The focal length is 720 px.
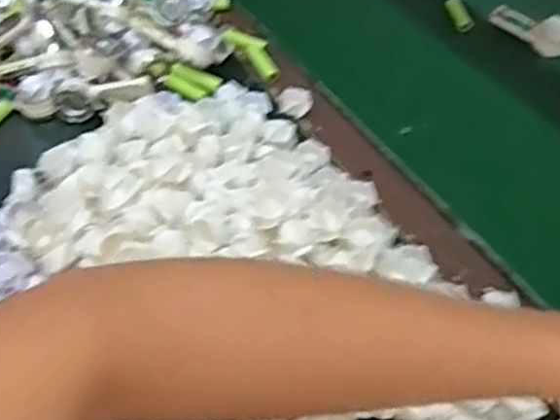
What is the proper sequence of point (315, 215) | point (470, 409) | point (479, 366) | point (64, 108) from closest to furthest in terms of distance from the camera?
point (479, 366), point (470, 409), point (315, 215), point (64, 108)

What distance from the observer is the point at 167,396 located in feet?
1.02

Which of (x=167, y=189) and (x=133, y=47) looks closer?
(x=167, y=189)

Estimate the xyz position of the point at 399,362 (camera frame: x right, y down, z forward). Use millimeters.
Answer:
(51, 64, 307)

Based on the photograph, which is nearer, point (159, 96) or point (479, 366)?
point (479, 366)

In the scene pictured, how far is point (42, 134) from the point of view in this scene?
73.3 centimetres

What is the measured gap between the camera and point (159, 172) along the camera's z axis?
0.55 meters

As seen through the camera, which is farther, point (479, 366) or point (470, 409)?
point (470, 409)

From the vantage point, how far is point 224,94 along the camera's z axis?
2.327 feet

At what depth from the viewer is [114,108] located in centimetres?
67.2

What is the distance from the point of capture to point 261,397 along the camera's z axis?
31.8 cm

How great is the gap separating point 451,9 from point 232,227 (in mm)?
432

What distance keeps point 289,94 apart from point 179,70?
0.11m

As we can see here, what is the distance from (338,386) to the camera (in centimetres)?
31.5

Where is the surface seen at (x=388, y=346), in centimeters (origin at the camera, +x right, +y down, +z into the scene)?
(4.5, 5.7, 30.2)

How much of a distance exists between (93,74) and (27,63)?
0.08 metres

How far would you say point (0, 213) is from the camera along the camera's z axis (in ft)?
1.97

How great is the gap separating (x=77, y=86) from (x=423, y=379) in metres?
0.50

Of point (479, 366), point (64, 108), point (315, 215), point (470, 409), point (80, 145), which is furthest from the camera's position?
point (64, 108)

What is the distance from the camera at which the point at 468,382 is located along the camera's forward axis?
31.2 centimetres

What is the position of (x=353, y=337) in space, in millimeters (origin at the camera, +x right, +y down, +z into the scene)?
(31, 53, 301)

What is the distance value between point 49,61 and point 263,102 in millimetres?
216

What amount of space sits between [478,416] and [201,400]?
0.749 ft
